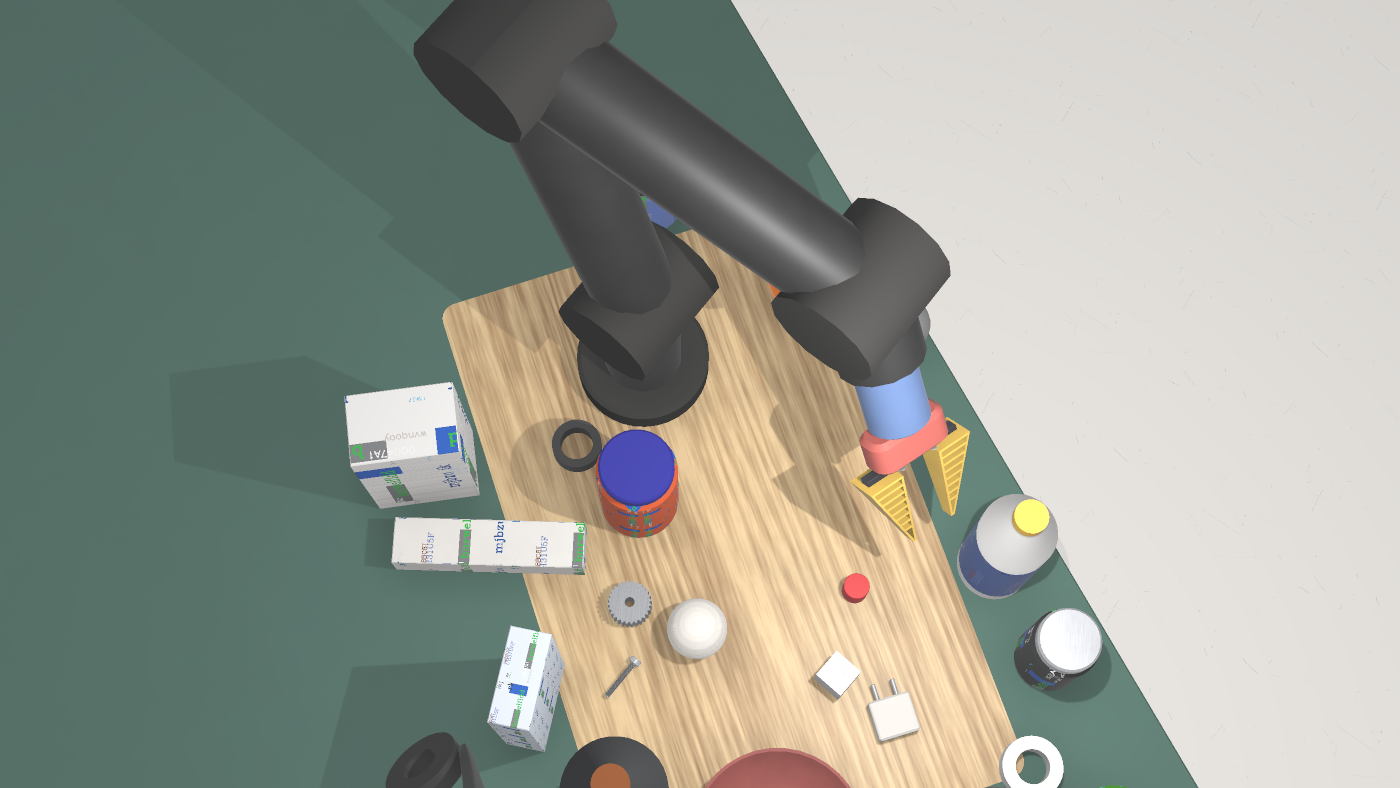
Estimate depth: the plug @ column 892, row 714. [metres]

1.66 m

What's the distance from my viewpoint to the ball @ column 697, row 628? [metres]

1.64 m

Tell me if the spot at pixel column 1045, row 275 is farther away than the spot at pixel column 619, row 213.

Yes

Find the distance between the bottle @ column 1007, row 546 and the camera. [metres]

1.56 m

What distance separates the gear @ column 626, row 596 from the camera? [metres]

1.69 m

